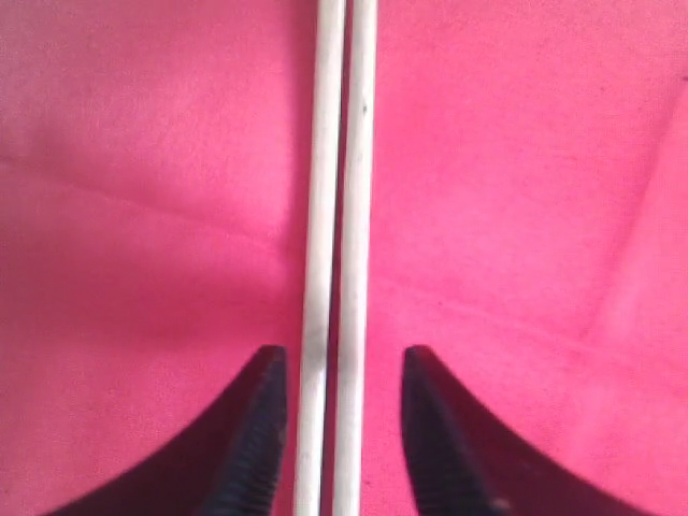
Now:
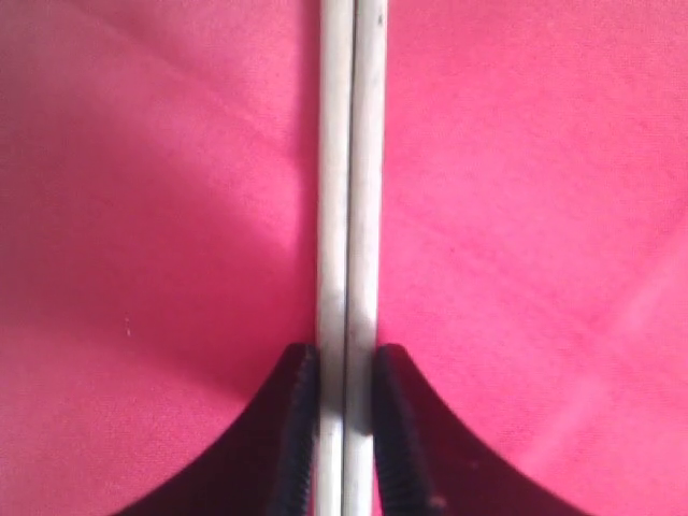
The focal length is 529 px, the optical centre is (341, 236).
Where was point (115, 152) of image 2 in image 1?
[154, 291]
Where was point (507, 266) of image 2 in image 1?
[491, 305]
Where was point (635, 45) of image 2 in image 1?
[544, 101]
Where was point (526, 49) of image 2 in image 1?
[453, 129]
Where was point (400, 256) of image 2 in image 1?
[397, 319]
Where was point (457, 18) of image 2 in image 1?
[391, 121]
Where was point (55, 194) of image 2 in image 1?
[116, 334]
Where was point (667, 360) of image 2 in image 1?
[664, 356]
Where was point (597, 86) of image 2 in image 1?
[521, 141]
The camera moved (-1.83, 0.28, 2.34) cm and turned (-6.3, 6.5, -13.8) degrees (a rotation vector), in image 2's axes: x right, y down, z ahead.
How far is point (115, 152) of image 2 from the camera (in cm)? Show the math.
In image 1: (154, 291)
Lens distortion: small
Without the rotation = (154, 291) rotated by (6.3, -6.5, 13.8) degrees = (83, 179)
Parallax in x = 83 - 115 = -32 px
Pixels from centre = 83 - 341 = -258 px
Depth = (focal length * move right - pixels from centre * move ahead) / parallax = (529 * (-1.83) - (-258) * 2.34) / (-32) = (-968.07 - (-603.72)) / (-32) = -364.35 / (-32) = 11.4 cm
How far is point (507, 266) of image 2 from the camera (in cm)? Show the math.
In image 1: (491, 305)
Lens distortion: small
Without the rotation = (491, 305) rotated by (6.3, -6.5, 13.8) degrees = (414, 271)
Parallax in x = 414 - 507 = -93 px
Pixels from centre = 414 - 341 = 73 px
Depth = (focal length * move right - pixels from centre * move ahead) / parallax = (529 * (-1.83) - 73 * 2.34) / (-93) = (-968.07 - 170.82) / (-93) = -1138.89 / (-93) = 12.2 cm
